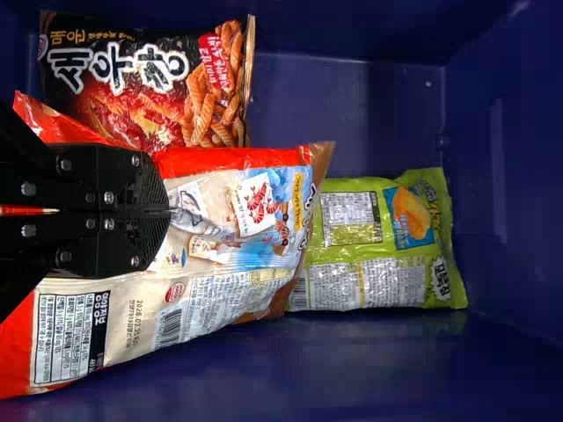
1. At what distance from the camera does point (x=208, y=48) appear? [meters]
0.241
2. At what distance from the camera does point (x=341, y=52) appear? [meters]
0.304
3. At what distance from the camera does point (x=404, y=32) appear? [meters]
0.277
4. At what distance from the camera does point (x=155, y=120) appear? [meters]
0.231
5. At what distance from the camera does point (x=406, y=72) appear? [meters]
0.319
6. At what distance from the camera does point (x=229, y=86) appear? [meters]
0.242
